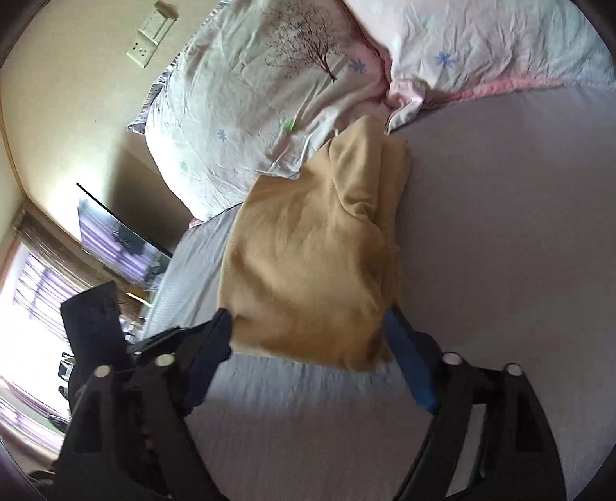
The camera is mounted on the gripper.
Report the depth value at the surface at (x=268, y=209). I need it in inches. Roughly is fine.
10 in or so.
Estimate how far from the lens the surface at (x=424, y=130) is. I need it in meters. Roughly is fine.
Its depth is about 0.24 m.
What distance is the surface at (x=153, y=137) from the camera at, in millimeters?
That's 425 mm.
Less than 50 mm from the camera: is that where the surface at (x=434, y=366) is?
Nope
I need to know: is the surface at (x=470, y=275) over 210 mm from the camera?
Nope
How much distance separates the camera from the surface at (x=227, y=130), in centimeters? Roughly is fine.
Looks like 33 cm.
